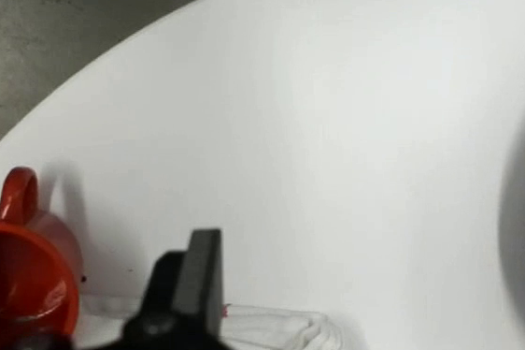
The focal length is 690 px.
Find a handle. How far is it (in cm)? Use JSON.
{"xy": [18, 198], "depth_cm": 37.8}
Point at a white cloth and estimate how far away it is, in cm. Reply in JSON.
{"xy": [262, 332], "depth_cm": 46.1}
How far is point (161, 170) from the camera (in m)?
0.45
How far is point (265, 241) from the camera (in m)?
0.46
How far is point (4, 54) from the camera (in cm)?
111.4
